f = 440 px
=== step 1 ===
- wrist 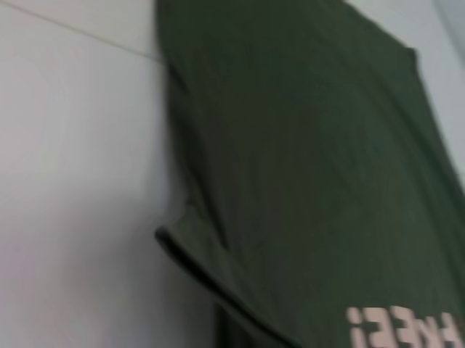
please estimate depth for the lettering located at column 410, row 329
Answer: The lettering located at column 410, row 329 sits about 397 mm away.
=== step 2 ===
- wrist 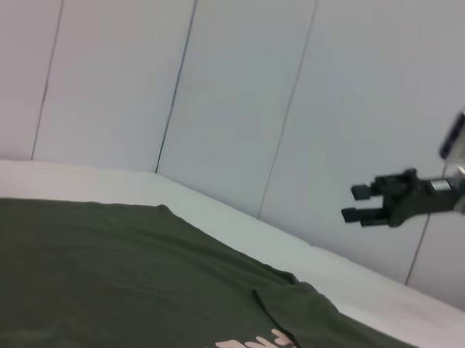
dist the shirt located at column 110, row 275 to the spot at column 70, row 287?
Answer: About 60 mm.
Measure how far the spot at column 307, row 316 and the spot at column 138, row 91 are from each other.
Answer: approx 814 mm
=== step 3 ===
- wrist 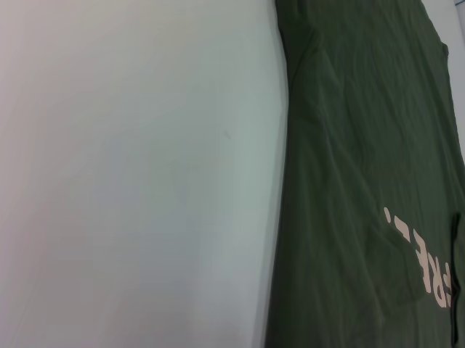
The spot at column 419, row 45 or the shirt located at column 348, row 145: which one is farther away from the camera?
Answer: My answer is the spot at column 419, row 45.
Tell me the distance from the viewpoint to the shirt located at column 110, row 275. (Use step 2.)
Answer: Roughly 536 mm.
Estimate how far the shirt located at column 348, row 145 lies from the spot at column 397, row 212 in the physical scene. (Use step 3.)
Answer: My estimate is 93 mm.
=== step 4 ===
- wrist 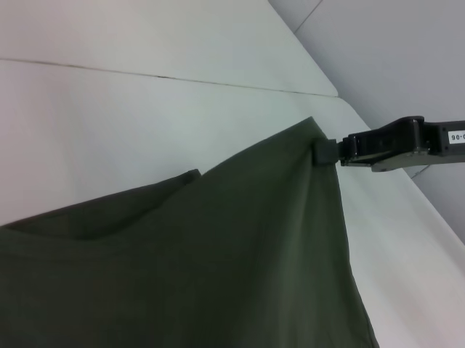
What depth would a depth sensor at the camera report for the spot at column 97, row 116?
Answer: About 388 mm from the camera.
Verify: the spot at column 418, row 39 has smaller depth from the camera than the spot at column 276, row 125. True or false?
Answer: false
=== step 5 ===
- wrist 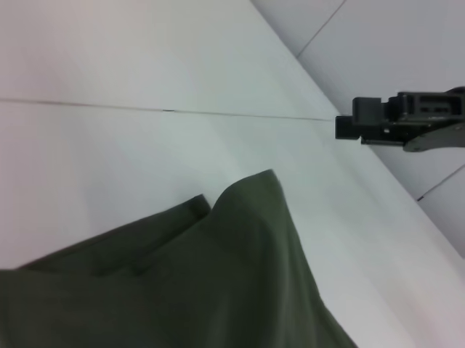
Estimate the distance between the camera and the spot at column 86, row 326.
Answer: The camera is 276 mm from the spot at column 86, row 326.
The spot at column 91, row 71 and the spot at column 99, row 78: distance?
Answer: Approximately 10 mm.
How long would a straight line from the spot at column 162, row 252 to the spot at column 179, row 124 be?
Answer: My estimate is 188 mm.
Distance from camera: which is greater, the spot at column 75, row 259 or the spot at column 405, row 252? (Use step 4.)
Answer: The spot at column 405, row 252 is the farther one.
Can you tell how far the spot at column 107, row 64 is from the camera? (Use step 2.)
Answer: The depth is 1100 mm.
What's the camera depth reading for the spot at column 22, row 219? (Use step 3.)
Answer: I'd estimate 127 mm.
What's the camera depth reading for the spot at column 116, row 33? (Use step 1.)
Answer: Approximately 337 mm.
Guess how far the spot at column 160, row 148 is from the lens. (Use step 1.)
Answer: The camera is 313 mm from the spot at column 160, row 148.
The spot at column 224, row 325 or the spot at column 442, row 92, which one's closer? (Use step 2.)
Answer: Looks like the spot at column 224, row 325.
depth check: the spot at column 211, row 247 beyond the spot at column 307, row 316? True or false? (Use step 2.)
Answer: true
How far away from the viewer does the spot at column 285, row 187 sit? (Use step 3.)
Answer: I'd say 248 mm.
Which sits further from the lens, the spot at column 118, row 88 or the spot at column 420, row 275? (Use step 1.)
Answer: I'd go with the spot at column 420, row 275.
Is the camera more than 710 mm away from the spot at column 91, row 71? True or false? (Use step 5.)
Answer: false
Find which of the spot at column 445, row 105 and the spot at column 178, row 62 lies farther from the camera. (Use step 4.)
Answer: Farther: the spot at column 445, row 105
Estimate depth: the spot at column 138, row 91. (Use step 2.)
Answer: That's 1185 mm.
